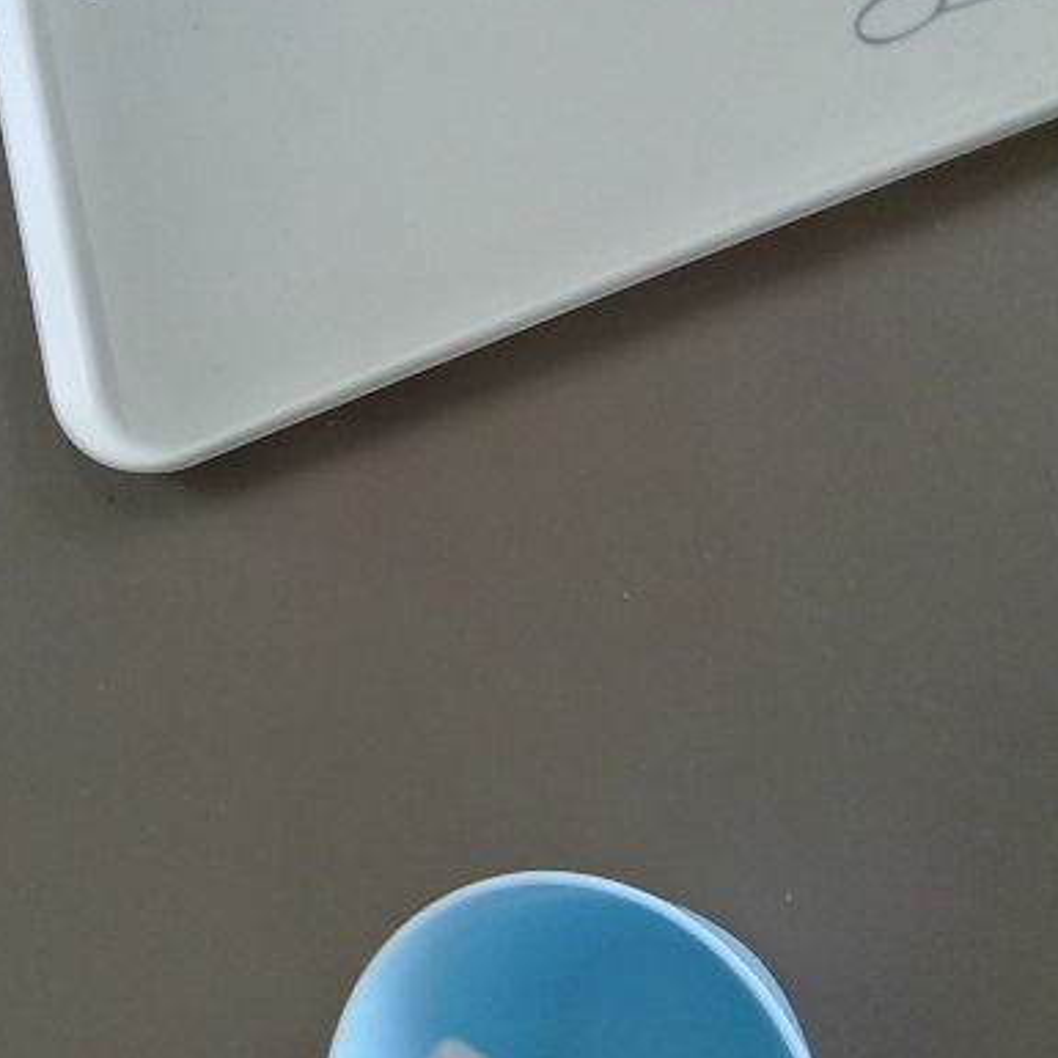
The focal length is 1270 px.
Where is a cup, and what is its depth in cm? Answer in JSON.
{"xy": [603, 993], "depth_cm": 25.8}
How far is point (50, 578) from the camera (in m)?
0.34
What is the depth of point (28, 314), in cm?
36.9
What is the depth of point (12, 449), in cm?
36.0
